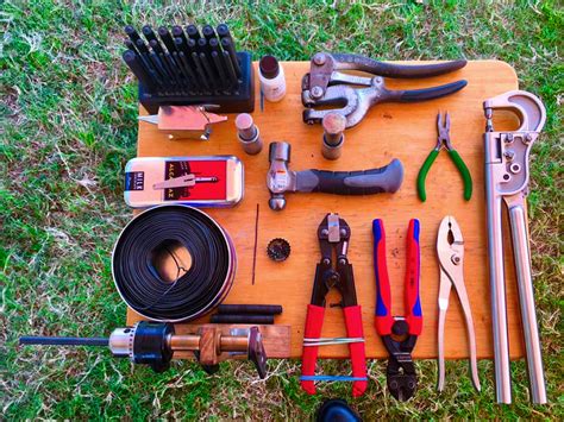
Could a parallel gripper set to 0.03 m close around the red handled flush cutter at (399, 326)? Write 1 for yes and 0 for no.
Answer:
0
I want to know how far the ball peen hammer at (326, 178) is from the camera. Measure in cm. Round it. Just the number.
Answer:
82
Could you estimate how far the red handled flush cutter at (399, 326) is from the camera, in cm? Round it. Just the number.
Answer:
79
